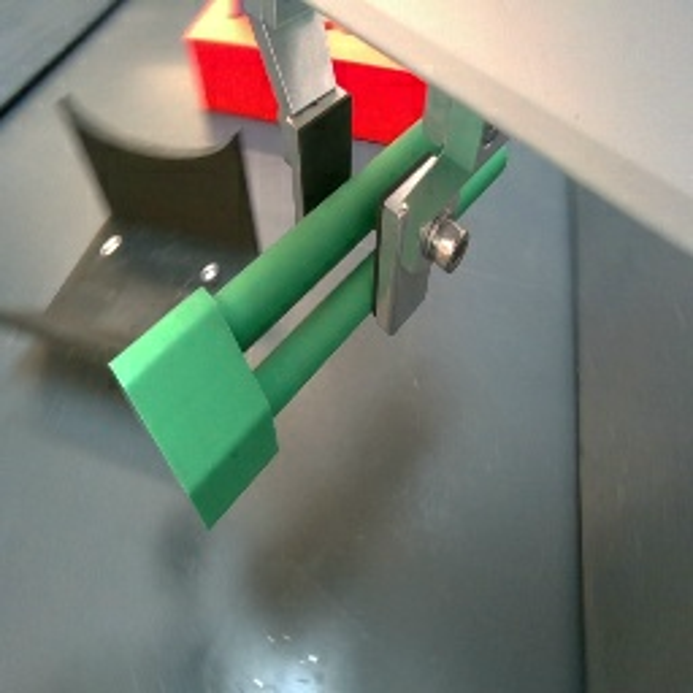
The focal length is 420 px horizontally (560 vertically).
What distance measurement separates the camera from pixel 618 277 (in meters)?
0.24

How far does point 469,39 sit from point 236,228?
9.12 inches

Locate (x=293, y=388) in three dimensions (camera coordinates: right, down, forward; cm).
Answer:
(-1.4, 1.0, 13.2)

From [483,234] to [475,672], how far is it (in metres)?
0.21

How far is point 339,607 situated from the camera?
0.634ft

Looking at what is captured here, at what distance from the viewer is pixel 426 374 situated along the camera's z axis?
0.25 meters

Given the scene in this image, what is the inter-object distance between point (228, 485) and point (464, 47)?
0.10m

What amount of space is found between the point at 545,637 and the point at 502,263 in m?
0.17

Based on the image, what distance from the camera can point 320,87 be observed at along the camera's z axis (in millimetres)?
141

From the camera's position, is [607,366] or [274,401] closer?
[274,401]

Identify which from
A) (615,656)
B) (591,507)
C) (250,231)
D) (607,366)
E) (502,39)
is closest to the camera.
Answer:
(502,39)

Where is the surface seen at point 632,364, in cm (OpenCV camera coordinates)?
(15.0, 0.7, 21.4)

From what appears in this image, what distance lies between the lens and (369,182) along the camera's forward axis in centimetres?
14.2

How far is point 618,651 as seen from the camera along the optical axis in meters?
0.17

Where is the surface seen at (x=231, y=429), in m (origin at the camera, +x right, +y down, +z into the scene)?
(-0.028, 0.016, 0.110)

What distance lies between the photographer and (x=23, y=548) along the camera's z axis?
8.23 inches

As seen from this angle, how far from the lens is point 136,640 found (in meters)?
0.19

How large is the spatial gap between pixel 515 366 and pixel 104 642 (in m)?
0.24

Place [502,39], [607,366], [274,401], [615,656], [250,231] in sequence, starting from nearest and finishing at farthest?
[502,39] → [274,401] → [615,656] → [607,366] → [250,231]

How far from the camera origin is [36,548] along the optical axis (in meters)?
0.21

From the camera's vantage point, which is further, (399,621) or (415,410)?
(415,410)

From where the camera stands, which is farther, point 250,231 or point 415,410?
point 250,231

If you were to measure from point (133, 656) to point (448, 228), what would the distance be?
0.19 m
